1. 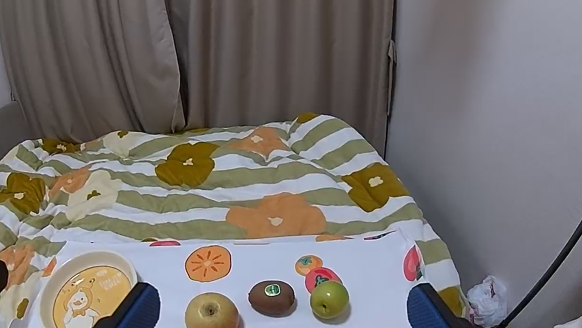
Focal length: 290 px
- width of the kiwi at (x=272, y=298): 6.7 cm
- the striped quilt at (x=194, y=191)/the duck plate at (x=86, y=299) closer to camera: The duck plate
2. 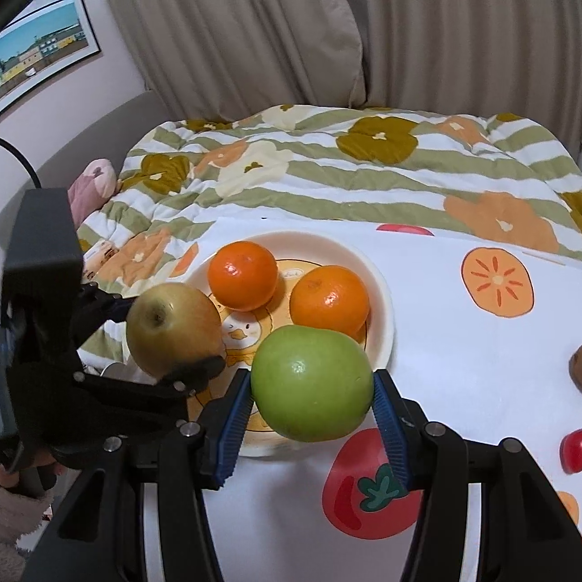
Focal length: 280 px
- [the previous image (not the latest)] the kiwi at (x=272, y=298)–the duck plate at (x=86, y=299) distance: 31.8 cm
